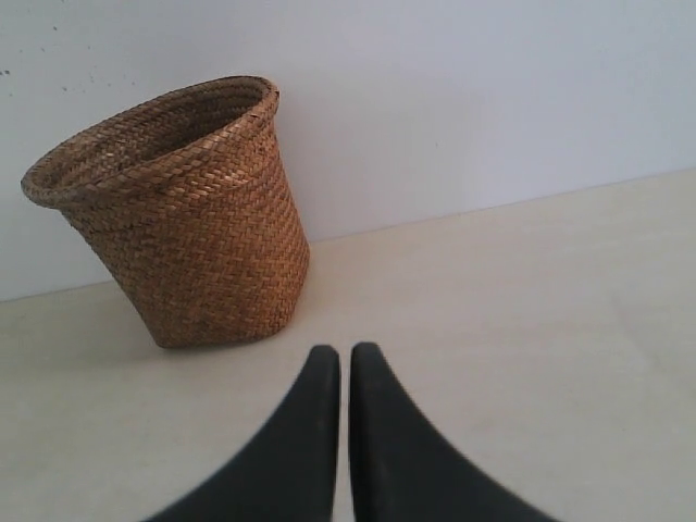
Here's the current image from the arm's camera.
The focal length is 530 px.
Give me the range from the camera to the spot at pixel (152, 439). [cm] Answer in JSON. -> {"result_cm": 51.7}
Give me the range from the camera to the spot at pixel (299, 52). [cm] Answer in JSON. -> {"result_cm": 63.8}
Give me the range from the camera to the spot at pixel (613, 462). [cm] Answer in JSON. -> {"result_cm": 36.8}
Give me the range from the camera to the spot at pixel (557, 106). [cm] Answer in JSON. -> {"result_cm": 64.1}
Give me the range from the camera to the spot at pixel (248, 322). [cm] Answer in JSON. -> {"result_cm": 59.1}
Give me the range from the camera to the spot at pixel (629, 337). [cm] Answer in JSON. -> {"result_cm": 46.0}
